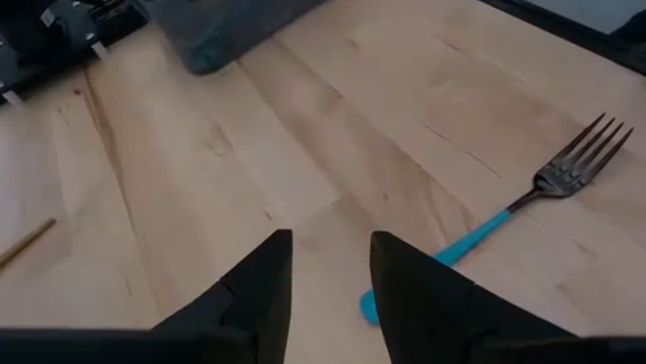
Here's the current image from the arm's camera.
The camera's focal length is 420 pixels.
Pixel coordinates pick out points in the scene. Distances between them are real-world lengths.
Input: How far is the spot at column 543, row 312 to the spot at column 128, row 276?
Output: 24.2 centimeters.
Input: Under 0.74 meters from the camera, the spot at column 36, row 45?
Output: Yes.
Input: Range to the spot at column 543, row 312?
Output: 20.5 centimeters.
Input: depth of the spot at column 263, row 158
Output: 30.7 centimeters.
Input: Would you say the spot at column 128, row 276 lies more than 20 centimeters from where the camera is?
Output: Yes.
